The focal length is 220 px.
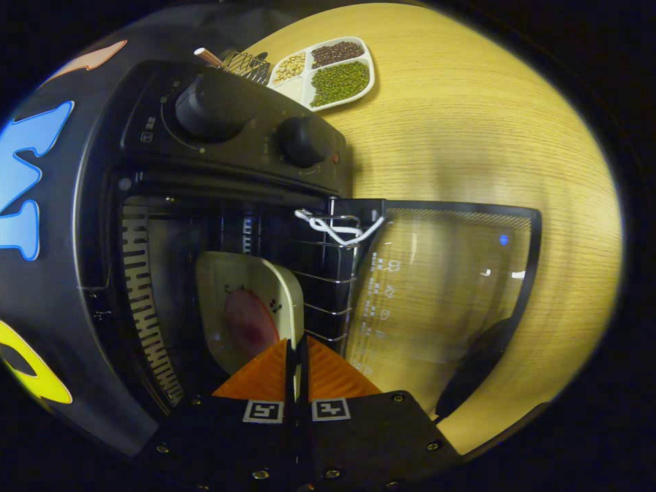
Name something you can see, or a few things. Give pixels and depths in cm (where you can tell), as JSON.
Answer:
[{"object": "small wire basket", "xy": [239, 62]}, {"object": "wooden table", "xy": [469, 137]}, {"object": "wire rack", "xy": [332, 272]}, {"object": "cream plate", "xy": [257, 286]}, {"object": "black electric oven", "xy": [237, 171], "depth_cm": 8.9}]

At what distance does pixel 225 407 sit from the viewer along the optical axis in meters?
0.05

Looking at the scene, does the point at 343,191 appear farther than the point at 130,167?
Yes

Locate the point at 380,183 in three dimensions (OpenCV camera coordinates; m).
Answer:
(0.048, -0.063, 0.185)

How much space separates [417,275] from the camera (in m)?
0.16

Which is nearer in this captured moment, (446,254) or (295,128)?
(295,128)

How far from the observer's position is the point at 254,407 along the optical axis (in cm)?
5.5

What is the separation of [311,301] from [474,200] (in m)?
0.16

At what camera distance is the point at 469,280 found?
14.0 centimetres

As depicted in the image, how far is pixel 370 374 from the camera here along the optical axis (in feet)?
0.62

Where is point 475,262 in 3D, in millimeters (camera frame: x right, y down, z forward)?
(111, 13, 136)

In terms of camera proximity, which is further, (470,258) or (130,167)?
(470,258)

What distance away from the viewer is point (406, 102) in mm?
154

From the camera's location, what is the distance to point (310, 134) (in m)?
0.11

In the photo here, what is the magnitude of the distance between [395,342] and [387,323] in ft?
0.08

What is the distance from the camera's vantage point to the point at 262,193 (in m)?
0.11

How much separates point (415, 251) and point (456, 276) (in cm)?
4.0

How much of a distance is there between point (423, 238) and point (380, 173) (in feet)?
0.25
